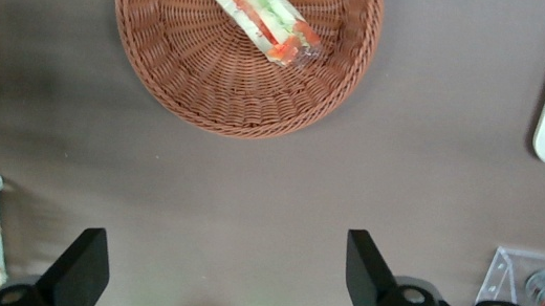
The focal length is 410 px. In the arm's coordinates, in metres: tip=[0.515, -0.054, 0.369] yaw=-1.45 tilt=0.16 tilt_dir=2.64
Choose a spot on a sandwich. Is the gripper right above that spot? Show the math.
Sandwich: at (260, 21)
Going straight down, the gripper lands at: (275, 63)
Gap right in the image ≈ -0.010 m
Gap up in the image ≈ 0.061 m
Image right, in the arm's axes = (cos(yaw), sin(yaw)) = (cos(-1.45), sin(-1.45)) = (0.121, -0.993)
Image up, in the arm's axes = (-sin(yaw), cos(yaw)) = (0.993, 0.121)
Move = gap right · image right + gap up · image up = -0.010 · (0.121, -0.993) + 0.061 · (0.993, 0.121) = (0.059, 0.017) m
Goal = tip + move = (0.515, -0.054) + (0.059, 0.017) = (0.574, -0.037) m
Length of the move = √(0.059² + 0.017²) = 0.061 m
Lined up (within 0.02 m)? 0.061 ≥ 0.02, so no
